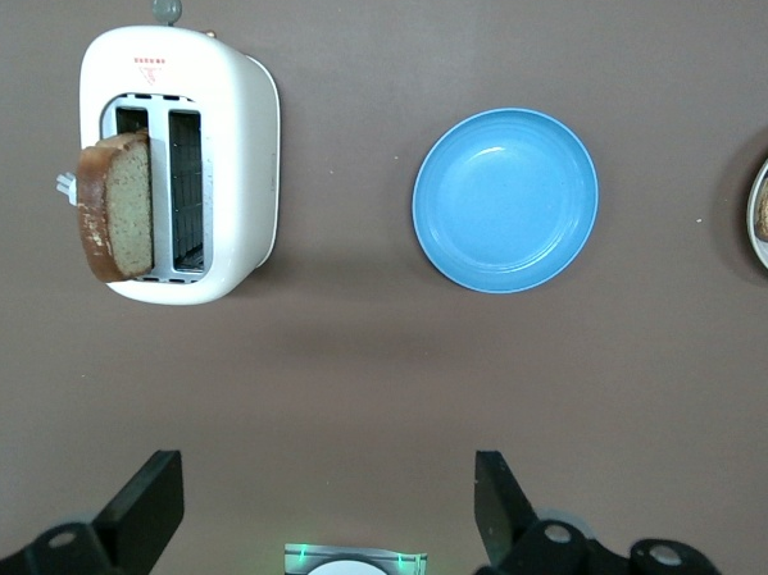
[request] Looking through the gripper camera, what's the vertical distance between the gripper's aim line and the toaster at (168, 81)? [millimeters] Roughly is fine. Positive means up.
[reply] +188
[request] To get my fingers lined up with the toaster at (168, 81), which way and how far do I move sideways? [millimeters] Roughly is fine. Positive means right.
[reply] -136
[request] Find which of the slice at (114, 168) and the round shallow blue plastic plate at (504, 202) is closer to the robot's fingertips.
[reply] slice
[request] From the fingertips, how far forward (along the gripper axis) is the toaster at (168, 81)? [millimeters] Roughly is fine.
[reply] 225
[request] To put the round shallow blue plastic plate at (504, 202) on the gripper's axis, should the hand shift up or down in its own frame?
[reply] up
